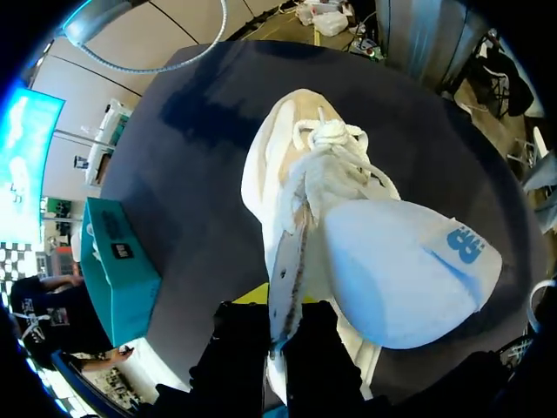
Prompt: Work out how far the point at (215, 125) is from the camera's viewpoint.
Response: 33cm

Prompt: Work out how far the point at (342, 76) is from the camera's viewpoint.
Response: 25cm

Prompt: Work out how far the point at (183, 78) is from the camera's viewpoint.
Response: 41cm

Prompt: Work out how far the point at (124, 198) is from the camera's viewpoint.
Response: 45cm

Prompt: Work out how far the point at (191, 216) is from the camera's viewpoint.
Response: 33cm

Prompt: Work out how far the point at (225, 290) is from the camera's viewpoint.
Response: 30cm

